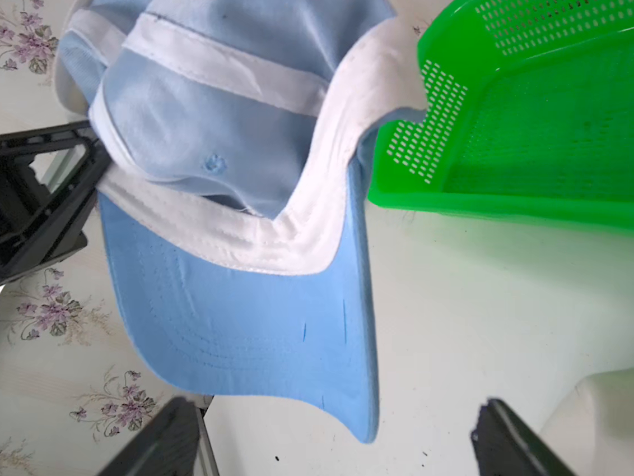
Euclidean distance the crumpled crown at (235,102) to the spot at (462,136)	397 millimetres
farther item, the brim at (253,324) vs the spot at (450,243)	the spot at (450,243)
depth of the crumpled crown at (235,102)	139 millimetres
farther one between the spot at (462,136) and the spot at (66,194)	the spot at (462,136)
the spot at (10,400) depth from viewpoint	639 millimetres
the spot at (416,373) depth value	387 millimetres
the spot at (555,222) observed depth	237 millimetres
